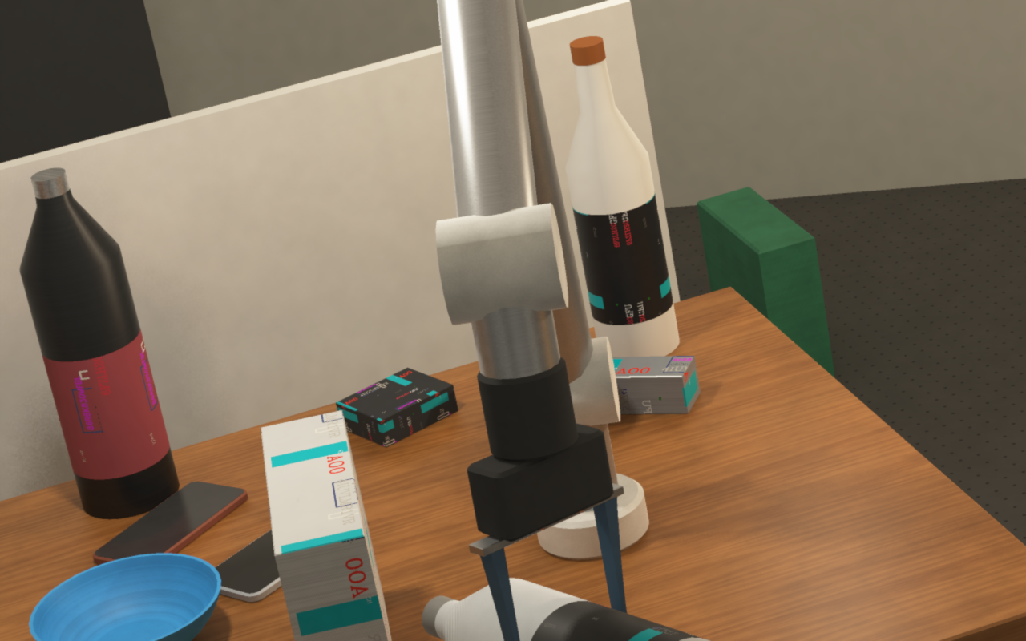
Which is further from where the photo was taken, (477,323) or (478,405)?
(478,405)

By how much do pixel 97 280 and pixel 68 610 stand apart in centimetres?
29.2

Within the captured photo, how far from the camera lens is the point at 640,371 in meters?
2.468

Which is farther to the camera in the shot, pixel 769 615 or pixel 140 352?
pixel 140 352

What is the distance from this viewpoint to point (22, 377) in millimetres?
2733

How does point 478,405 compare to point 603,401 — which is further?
point 478,405

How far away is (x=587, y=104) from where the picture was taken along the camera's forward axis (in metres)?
2.498

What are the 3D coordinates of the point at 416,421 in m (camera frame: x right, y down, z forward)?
(-0.087, 0.090, 2.519)

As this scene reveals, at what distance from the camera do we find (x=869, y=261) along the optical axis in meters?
4.468

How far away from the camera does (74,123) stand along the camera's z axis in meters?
3.508

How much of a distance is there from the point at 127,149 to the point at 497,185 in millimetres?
932

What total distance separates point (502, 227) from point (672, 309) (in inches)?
31.33

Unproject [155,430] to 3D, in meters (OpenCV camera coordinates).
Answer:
(-0.314, 0.097, 2.461)

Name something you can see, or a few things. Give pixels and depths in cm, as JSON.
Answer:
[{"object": "box", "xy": [322, 532], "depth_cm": 200.8}, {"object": "phone", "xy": [174, 522], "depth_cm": 242.5}]

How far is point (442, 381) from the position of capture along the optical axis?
8.350 feet

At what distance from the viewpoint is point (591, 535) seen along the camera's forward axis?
223.7 cm

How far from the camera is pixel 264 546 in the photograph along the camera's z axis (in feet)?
7.721

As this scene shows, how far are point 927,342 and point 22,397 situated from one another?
1792 mm
